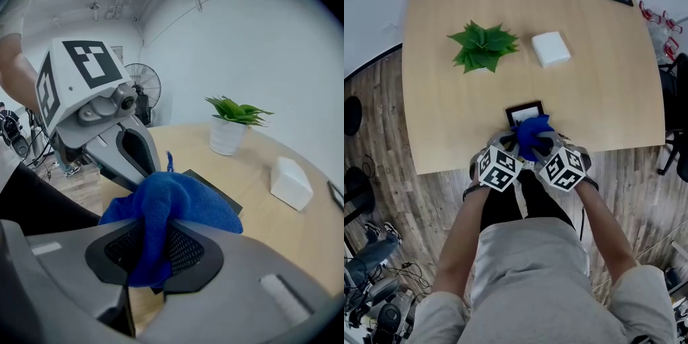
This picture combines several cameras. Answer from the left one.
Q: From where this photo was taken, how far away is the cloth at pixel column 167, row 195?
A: 105 mm
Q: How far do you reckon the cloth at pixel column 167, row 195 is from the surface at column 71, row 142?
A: 103 mm
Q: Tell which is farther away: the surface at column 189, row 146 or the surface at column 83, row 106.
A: the surface at column 189, row 146
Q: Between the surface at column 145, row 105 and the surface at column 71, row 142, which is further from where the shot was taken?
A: the surface at column 145, row 105
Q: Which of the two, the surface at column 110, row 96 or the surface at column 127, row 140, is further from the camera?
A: the surface at column 127, row 140
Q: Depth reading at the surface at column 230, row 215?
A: 109 mm
